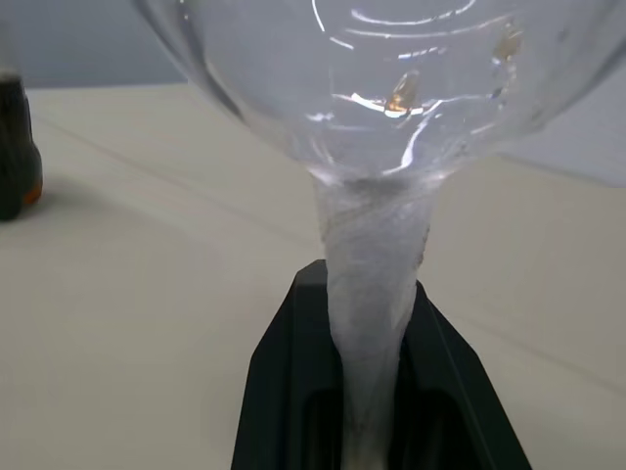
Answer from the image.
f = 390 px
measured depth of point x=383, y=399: 6.1 cm
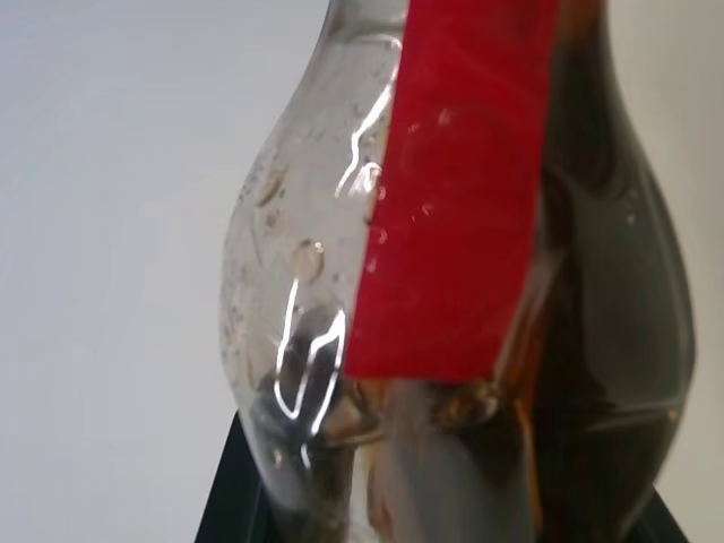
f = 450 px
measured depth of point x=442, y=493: 6.0 cm
